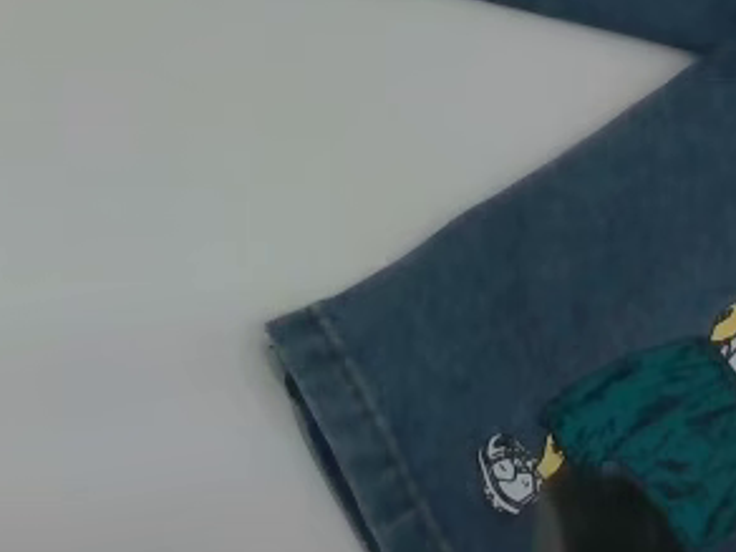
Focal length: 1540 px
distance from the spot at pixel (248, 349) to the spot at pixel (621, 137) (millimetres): 157
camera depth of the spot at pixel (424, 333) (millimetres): 498
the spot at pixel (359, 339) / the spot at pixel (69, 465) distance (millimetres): 100
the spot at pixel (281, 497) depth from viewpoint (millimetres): 465
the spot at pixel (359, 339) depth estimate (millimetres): 494
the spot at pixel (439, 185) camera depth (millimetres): 537
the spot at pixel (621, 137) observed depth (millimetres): 551
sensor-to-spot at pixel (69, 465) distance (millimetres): 464
